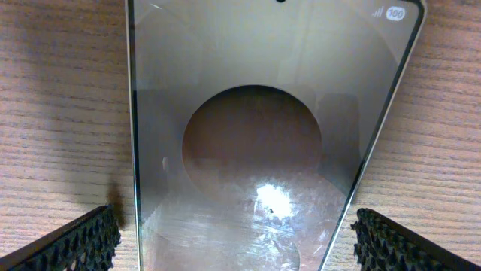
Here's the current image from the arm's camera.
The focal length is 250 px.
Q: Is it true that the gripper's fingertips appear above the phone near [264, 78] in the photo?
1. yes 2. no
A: 2
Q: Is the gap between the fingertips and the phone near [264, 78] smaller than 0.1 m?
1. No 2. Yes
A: 2
